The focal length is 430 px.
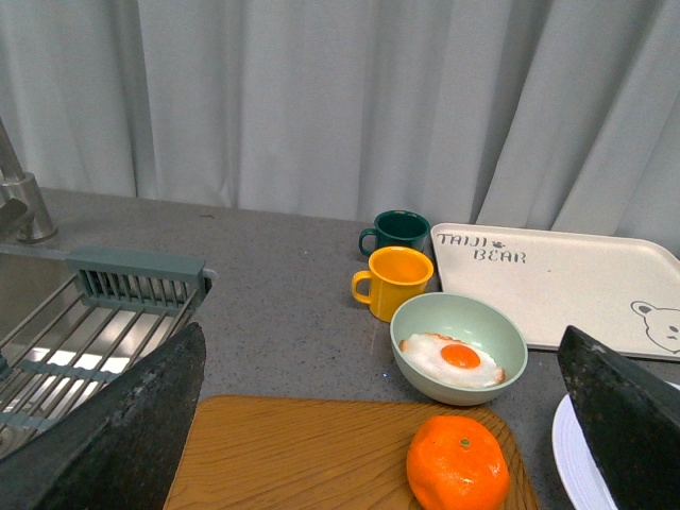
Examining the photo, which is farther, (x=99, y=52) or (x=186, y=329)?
(x=99, y=52)

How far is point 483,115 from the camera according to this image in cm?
59.2

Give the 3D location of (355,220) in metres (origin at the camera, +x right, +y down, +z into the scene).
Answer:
(0.028, -0.070, 0.730)

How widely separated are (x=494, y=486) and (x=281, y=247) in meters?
0.443

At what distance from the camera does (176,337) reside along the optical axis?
0.089 m

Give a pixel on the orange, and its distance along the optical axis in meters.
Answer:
[457, 463], 0.297 meters

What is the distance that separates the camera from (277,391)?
0.417 m

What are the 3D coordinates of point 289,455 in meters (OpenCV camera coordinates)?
(-0.041, 0.161, 0.350)

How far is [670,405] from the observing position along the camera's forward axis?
7.1 cm

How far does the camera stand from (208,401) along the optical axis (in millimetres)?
391

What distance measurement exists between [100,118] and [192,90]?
0.175m

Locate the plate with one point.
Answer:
(574, 462)

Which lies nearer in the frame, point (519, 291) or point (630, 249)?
point (519, 291)

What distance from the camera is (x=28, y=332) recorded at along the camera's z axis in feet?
1.854

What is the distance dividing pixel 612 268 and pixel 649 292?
6.0 cm

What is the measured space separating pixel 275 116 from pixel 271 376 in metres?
0.397

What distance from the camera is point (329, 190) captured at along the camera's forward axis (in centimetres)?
69.8

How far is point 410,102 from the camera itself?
0.609 metres
